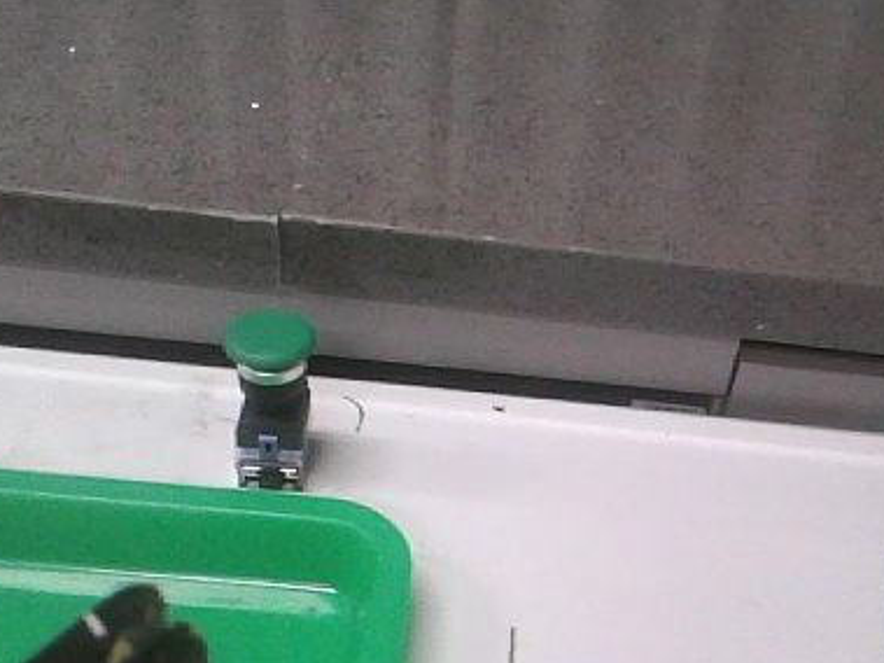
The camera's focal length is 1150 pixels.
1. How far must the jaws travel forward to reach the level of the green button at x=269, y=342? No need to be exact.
35 centimetres
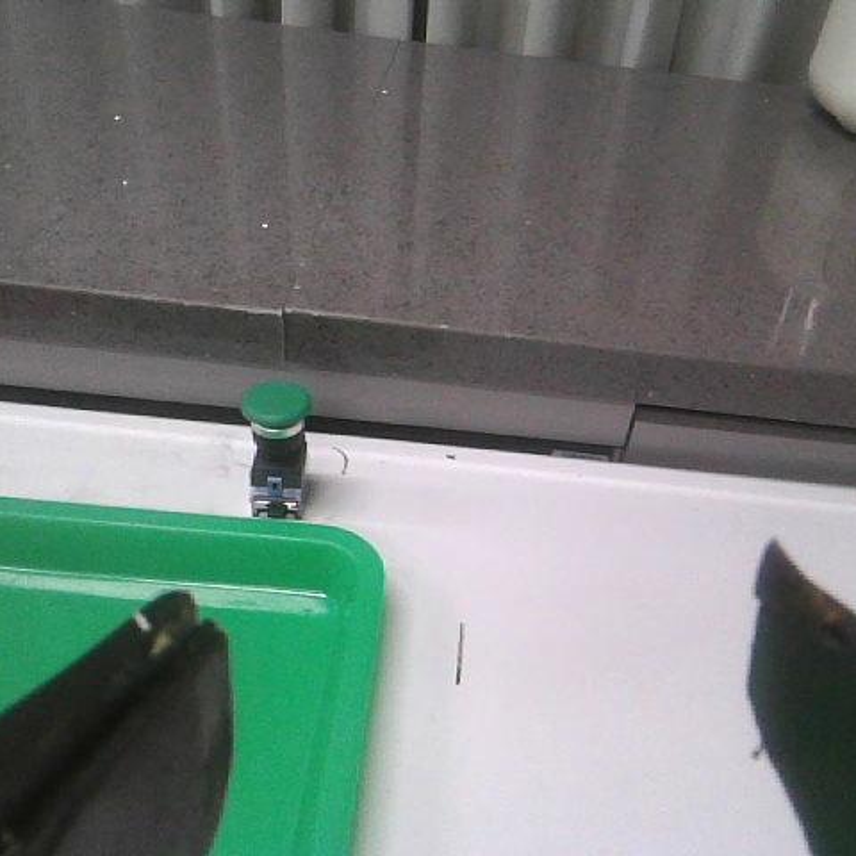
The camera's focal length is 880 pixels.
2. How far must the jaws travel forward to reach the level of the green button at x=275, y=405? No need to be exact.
35 centimetres
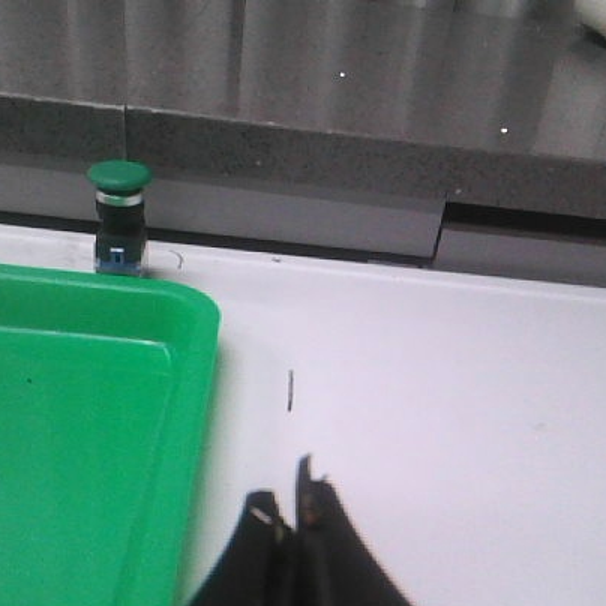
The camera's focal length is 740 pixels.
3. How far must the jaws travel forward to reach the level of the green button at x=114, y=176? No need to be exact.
34 centimetres
